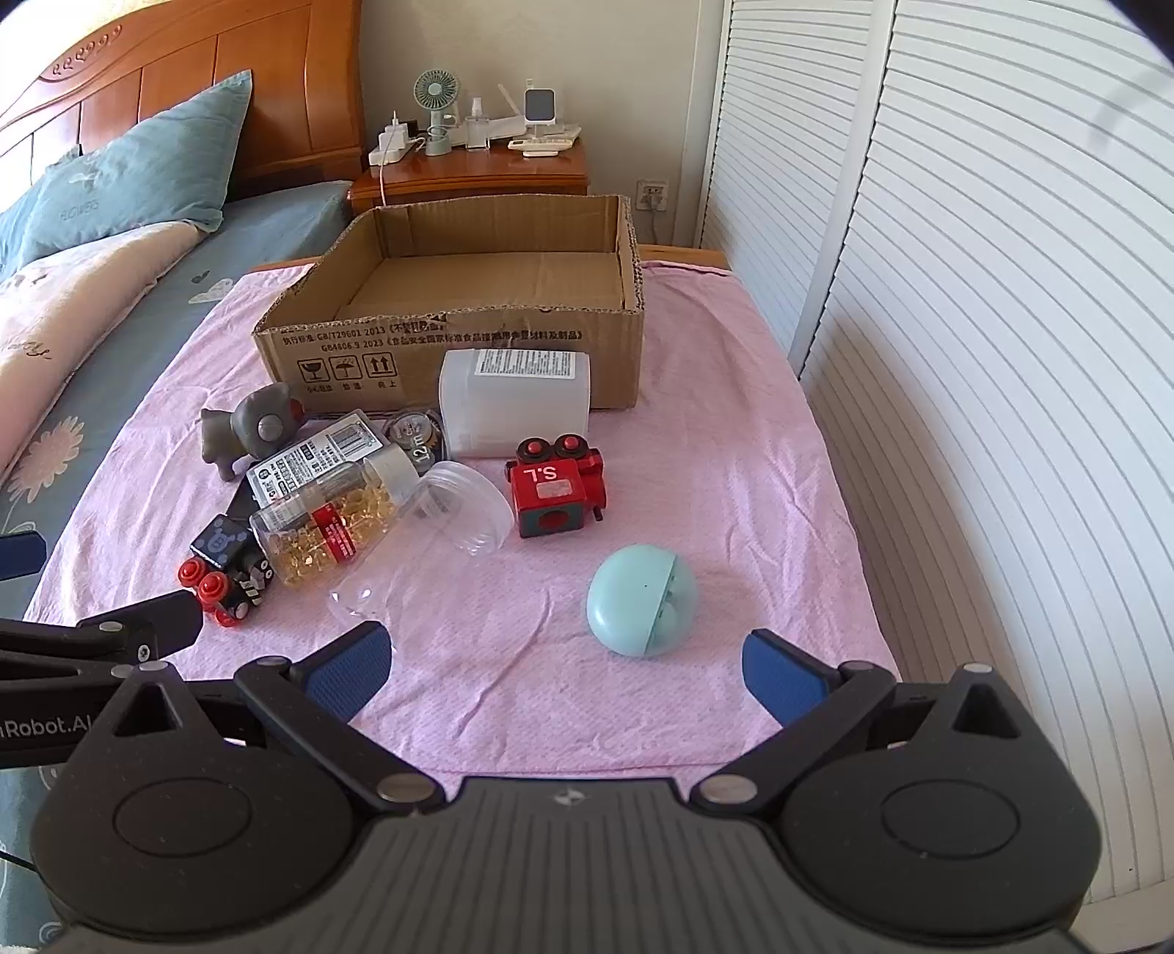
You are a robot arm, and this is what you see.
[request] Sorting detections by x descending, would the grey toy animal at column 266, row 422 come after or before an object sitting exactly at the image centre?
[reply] After
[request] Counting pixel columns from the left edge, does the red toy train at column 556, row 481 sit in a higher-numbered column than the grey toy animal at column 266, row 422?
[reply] Yes
